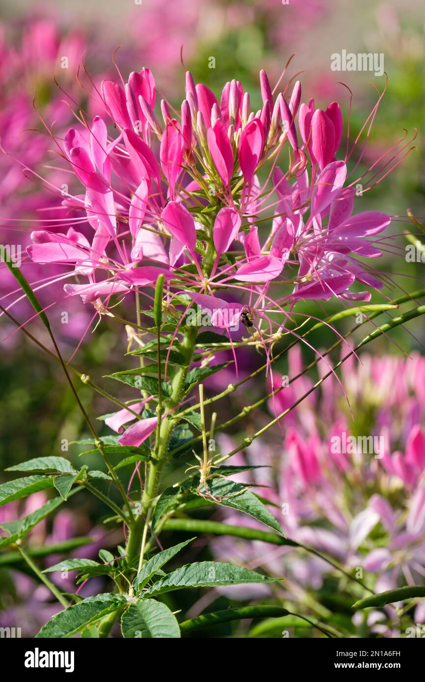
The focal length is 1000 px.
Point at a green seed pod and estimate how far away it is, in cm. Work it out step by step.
Position in the image: (158, 301)
Edge pixels: (157, 327), (159, 275)
Apparent size = sqrt((159 - 157)^2 + (327 - 275)^2) = 52 px
True size: about 2.1 cm
Distance = focal length * true size / apparent size = 1000 * 2.1 / 52 = 40.4 cm
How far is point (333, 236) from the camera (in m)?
0.483
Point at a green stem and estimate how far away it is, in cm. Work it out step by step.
Position in the image: (162, 443)
Edge pixels: (129, 562), (194, 327)
Apparent size = sqrt((194 - 129)^2 + (562 - 327)^2) = 244 px
True size: about 11.6 cm
Distance = focal length * true size / apparent size = 1000 * 11.6 / 244 = 47.5 cm
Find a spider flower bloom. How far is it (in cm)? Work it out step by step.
Position in the image: (211, 202)
Edge pixels: (74, 183), (385, 224)
Apparent size = sqrt((385 - 74)^2 + (224 - 183)^2) = 314 px
True size: about 14.9 cm
Distance = focal length * true size / apparent size = 1000 * 14.9 / 314 = 47.5 cm
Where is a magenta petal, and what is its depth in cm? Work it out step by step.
Position in the image: (172, 153)
Edge pixels: (171, 197), (172, 118)
Apparent size = sqrt((172 - 171)^2 + (197 - 118)^2) = 79 px
True size: about 3.6 cm
Distance = focal length * true size / apparent size = 1000 * 3.6 / 79 = 45.6 cm
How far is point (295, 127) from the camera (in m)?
0.467
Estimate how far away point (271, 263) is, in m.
0.447
